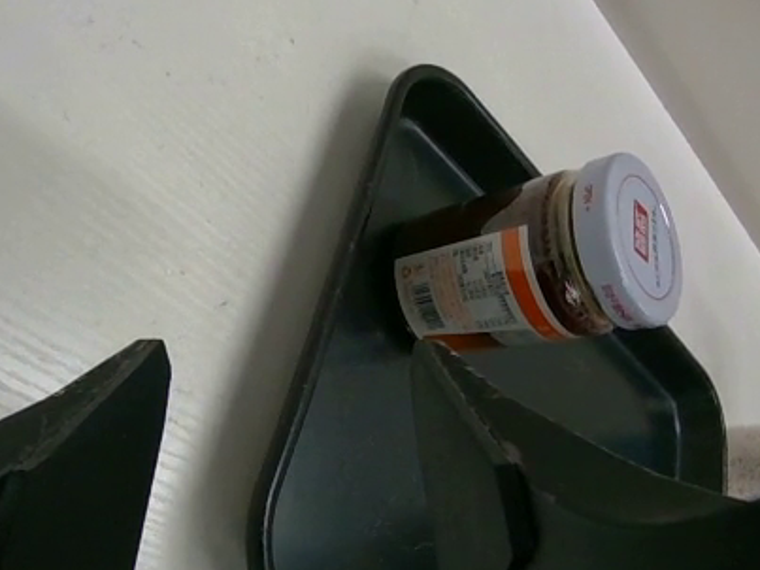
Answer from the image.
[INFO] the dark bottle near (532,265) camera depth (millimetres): 251
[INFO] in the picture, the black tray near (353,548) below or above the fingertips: below
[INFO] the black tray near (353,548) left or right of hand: right
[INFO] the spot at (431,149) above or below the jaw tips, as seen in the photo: above
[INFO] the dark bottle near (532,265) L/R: right
